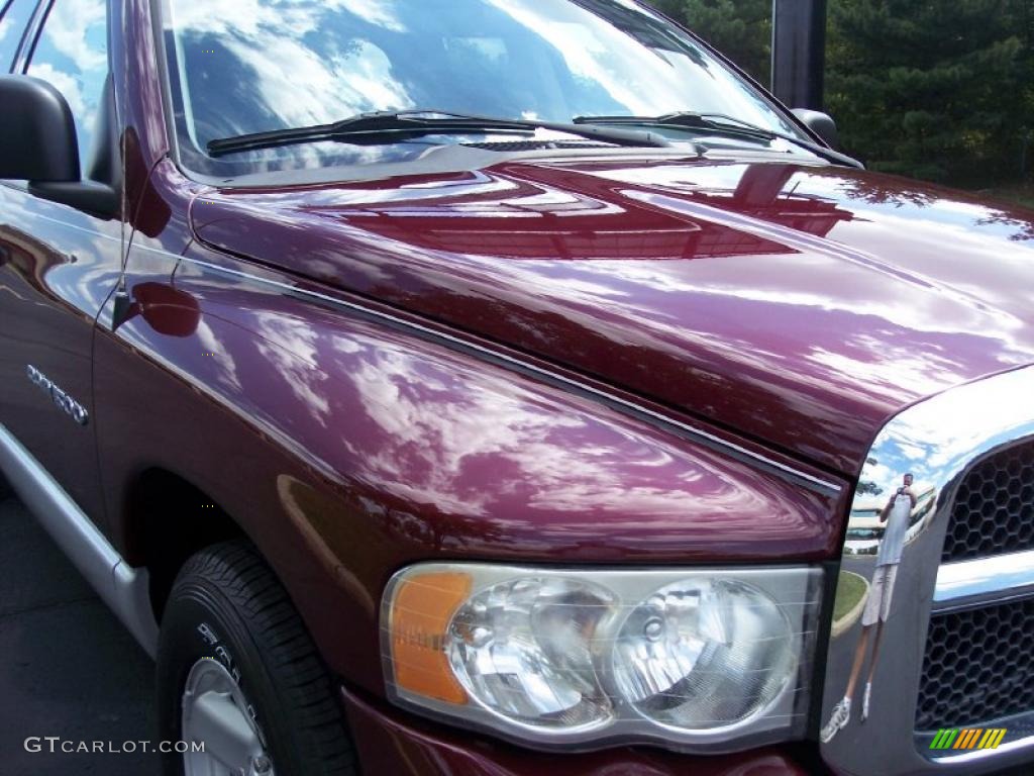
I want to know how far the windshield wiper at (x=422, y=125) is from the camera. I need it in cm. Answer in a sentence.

It's about 278 centimeters away.

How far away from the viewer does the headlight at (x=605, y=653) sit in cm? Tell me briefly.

Around 176 centimeters.

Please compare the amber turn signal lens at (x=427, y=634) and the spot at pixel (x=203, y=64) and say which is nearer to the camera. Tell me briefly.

Should be the amber turn signal lens at (x=427, y=634).

